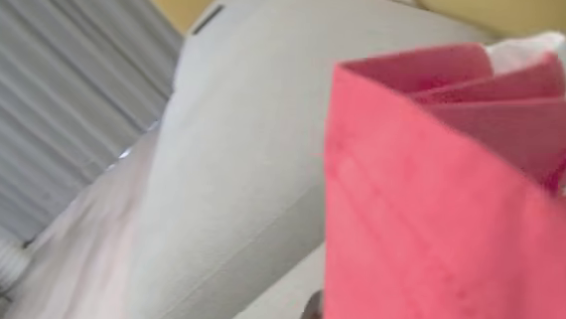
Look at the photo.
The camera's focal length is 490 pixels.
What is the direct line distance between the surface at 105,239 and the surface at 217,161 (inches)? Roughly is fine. 76 in.
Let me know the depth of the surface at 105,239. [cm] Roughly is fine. 241 cm.
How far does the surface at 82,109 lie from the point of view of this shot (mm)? 3710 mm.
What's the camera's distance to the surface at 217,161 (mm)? 669 mm.
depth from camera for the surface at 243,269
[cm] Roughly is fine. 52 cm.
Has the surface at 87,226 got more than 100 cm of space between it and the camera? Yes.
